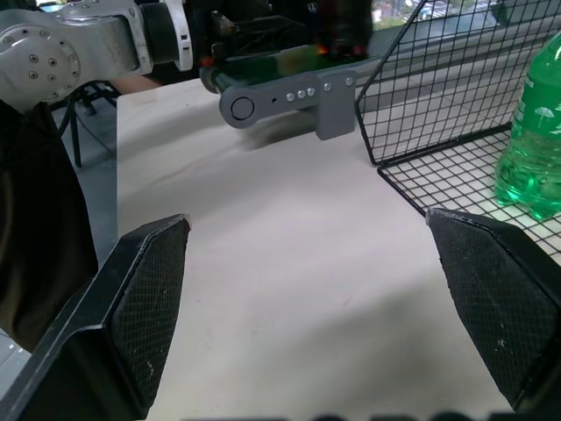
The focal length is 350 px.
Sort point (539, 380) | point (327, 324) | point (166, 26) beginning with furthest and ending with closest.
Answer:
point (166, 26)
point (327, 324)
point (539, 380)

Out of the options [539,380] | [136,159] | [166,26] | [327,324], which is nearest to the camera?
[539,380]

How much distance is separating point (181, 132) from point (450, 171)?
0.981 ft

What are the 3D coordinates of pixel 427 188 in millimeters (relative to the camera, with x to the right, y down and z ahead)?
(125, -18, 286)

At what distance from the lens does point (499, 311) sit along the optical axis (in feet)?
0.233

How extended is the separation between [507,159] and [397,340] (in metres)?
0.159

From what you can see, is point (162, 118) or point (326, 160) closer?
point (326, 160)

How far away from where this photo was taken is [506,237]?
0.072 metres

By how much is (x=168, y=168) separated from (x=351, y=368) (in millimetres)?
266

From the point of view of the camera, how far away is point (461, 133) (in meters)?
0.334

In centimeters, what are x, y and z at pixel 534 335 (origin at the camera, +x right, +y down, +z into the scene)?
(4.6, 2.3, 6.2)

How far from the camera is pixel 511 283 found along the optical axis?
6.7 centimetres

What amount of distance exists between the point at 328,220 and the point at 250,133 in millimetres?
171

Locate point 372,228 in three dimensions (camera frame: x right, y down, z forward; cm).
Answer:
(7.1, 1.4, 25.5)

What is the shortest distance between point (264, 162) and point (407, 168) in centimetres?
13.3

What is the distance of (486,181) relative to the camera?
28.3 centimetres

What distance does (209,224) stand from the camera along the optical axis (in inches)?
10.95

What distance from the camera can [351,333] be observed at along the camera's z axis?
19.4cm

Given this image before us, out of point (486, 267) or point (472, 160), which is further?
point (472, 160)

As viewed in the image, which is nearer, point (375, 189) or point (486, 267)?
point (486, 267)

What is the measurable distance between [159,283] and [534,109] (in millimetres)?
247

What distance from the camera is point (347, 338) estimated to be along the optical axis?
7.58 inches

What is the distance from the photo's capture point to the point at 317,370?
0.181 metres
